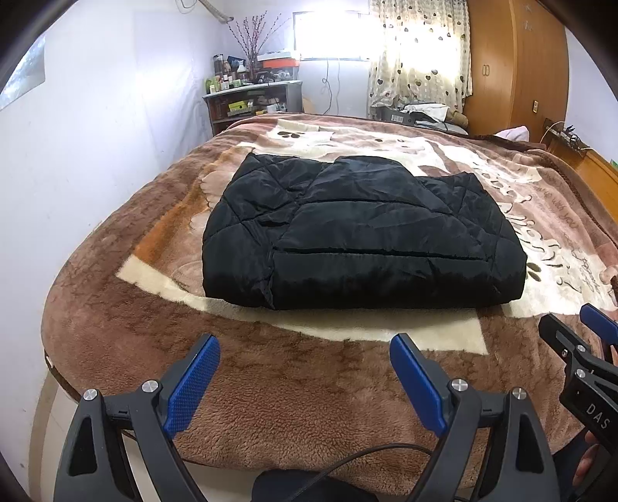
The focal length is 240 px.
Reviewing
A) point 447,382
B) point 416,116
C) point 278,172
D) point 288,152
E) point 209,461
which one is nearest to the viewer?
point 447,382

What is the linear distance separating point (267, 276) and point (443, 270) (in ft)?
0.66

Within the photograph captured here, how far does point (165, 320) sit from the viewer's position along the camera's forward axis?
0.880 ft

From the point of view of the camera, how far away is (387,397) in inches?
8.07

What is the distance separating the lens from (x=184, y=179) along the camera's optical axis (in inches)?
20.20

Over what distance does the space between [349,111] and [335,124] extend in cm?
93.6

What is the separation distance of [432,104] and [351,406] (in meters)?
2.10

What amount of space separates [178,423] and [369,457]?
0.18 meters

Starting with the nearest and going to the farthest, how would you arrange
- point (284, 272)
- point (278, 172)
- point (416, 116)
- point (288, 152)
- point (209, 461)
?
point (209, 461)
point (284, 272)
point (278, 172)
point (288, 152)
point (416, 116)

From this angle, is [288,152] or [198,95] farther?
[198,95]

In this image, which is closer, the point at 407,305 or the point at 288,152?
the point at 407,305

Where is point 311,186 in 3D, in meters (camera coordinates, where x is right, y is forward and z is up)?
(0.006, 0.317, 0.115)

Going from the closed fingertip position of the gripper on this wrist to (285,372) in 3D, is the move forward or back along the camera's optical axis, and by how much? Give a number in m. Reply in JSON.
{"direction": "forward", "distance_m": 0.098}

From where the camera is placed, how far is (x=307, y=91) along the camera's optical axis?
5.471 ft

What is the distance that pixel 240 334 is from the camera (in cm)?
26.4

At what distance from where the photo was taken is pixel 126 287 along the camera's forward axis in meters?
0.29

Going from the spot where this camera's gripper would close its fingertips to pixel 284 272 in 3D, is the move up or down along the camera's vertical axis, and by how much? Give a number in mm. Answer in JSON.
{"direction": "up", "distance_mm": 32}

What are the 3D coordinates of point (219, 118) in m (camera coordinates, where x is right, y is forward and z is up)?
(-0.735, 1.647, 1.279)

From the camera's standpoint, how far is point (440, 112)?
1327 mm

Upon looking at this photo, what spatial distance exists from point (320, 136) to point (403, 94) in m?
1.28

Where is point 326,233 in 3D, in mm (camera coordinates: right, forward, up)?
(23, 269, 41)

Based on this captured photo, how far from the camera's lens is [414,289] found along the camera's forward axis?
254mm

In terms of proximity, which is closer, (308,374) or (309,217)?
(308,374)

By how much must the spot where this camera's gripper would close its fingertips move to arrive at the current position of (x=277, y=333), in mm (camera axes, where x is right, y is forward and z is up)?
(-33, 138, -38)

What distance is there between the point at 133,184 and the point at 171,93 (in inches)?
29.31

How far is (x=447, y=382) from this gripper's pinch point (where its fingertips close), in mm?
80

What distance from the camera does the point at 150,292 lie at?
297mm
